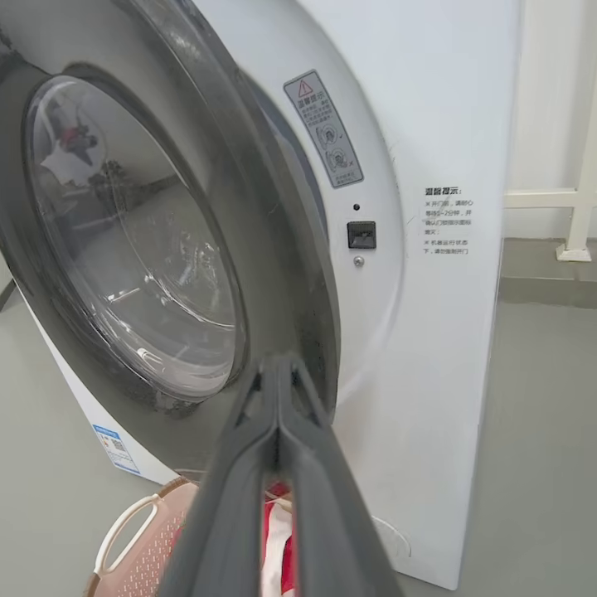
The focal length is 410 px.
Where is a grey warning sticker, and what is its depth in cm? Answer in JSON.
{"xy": [323, 128], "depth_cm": 30.4}
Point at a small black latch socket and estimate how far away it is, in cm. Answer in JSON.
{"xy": [361, 235], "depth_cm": 33.5}
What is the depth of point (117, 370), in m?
0.52
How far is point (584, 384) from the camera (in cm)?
80.0
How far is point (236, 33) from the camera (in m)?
0.30
